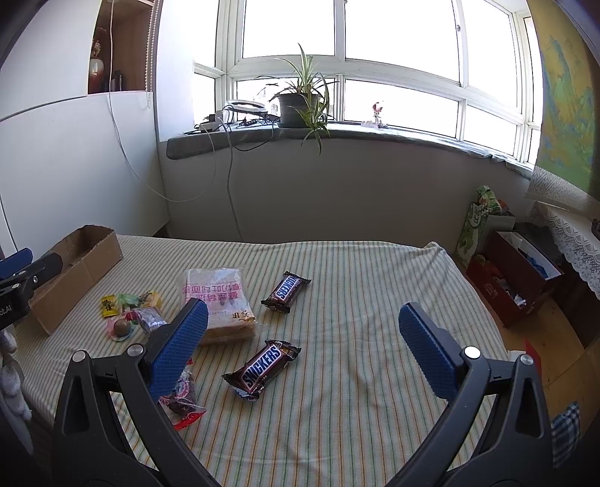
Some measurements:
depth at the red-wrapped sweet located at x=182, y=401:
15.3 cm
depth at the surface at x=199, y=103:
99.3 cm
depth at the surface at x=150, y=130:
61.6 cm
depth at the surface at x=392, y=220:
75.3 cm
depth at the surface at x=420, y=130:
126.2 cm
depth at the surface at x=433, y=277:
32.0 cm
